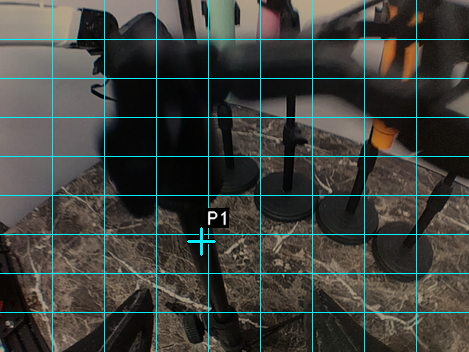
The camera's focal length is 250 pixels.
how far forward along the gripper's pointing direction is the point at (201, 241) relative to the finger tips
0.9cm
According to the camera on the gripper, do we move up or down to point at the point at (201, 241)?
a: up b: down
a: up
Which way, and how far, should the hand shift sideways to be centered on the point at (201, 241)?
Left 1.0cm
